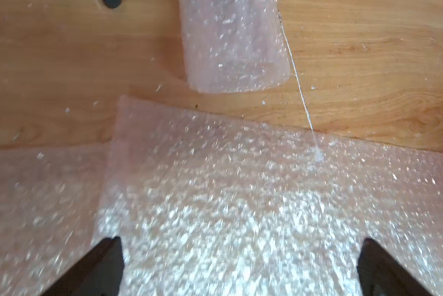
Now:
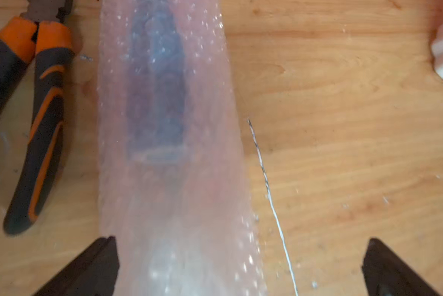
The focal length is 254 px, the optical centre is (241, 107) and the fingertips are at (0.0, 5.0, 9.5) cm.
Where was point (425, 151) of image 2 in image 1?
[393, 21]
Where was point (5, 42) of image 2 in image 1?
out of view
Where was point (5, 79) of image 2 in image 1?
out of view
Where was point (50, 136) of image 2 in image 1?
out of view
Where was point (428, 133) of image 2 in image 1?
[396, 10]
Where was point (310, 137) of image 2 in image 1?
out of view
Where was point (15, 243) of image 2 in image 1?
[103, 20]
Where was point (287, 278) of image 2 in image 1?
[294, 80]
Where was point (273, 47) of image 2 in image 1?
out of view
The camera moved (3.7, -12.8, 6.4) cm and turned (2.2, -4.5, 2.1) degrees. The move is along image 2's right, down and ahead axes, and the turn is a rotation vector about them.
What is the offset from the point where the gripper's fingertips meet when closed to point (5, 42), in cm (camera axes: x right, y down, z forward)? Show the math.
Same point in image 1: out of view, so can't triangulate
Depth by eye: about 15.8 cm
Right of the camera: about -14.8 cm
Down from the camera: about -3.8 cm
From the fingertips = (right, down, depth) - fingertips = (-14.8, -3.8, 15.8) - (0.0, 5.0, 9.5) = (-14.8, -8.8, 6.3) cm
Would the fingertips close on that exact spot? no
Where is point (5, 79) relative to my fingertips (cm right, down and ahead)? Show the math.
Same point in image 1: out of view, so can't triangulate
Depth by eye: about 15.6 cm
Right of the camera: about -14.6 cm
Down from the camera: about -1.6 cm
From the fingertips = (right, down, depth) - fingertips = (-14.6, -1.6, 15.6) - (0.0, 5.0, 9.5) = (-14.6, -6.6, 6.1) cm
Would the fingertips close on that exact spot? no
